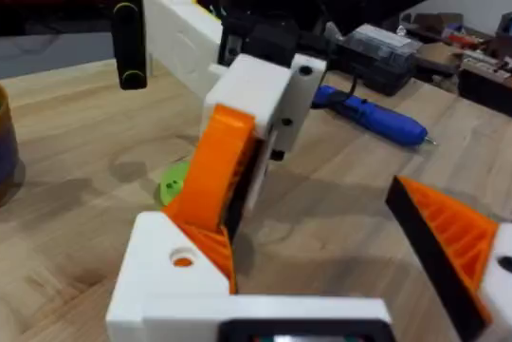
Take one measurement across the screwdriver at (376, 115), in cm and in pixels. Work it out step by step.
Physical size ≈ 4.3 cm
Edges: (370, 130), (380, 106)
Apparent size = √((380 - 370)² + (130 - 106)²) = 26 px
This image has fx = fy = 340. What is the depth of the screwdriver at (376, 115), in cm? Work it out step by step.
Depth = focal length · physical size / apparent size = 340 · 4.3 / 26 = 56.2 cm
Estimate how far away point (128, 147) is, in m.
0.464
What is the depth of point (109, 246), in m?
0.335
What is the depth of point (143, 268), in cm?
10.7
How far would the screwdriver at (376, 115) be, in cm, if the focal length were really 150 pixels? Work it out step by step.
Depth = focal length · physical size / apparent size = 150 · 4.3 / 26 = 24.8 cm
